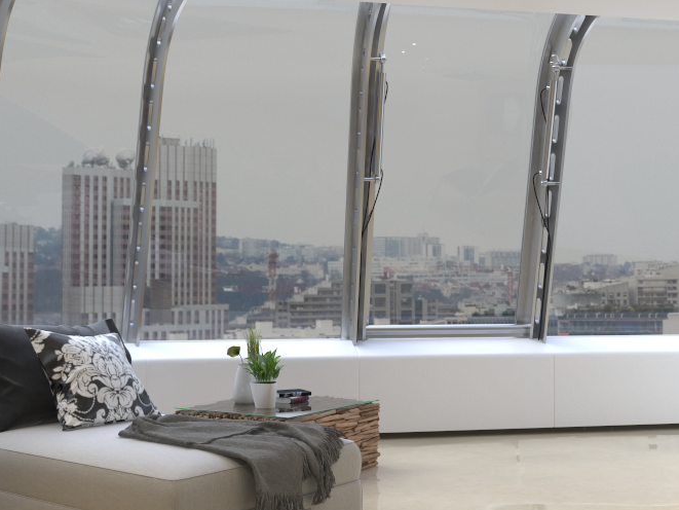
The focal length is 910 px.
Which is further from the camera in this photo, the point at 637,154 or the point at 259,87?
the point at 637,154

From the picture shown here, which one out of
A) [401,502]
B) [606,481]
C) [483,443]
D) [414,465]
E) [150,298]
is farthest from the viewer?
[150,298]

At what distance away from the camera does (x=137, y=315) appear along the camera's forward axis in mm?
6837

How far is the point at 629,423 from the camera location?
7.10 meters

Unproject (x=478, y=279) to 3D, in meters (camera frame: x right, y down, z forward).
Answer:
(1.13, 0.20, 7.37)

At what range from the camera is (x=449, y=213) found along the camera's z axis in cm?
720

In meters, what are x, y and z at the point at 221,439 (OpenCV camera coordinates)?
(-0.52, 0.81, 4.03)

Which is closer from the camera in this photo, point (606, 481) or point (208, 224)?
point (606, 481)

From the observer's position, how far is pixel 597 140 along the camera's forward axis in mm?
7204

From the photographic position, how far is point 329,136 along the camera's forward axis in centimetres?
693

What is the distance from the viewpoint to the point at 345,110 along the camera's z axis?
689 cm

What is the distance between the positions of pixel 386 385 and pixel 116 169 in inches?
99.8

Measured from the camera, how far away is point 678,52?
7.01 metres

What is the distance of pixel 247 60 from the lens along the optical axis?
6.69 meters

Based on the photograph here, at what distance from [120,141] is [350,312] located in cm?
216

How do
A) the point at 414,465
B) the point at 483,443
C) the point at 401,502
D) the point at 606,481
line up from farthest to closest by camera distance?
1. the point at 483,443
2. the point at 414,465
3. the point at 606,481
4. the point at 401,502

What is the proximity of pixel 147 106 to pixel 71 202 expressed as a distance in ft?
2.86

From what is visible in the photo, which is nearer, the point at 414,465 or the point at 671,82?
the point at 414,465

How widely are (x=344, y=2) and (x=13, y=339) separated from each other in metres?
3.25

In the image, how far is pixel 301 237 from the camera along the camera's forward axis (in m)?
7.09

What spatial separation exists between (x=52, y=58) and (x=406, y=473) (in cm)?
357

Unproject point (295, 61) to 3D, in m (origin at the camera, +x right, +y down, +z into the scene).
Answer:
(-0.32, -1.42, 6.74)

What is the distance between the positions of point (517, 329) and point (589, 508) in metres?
2.79
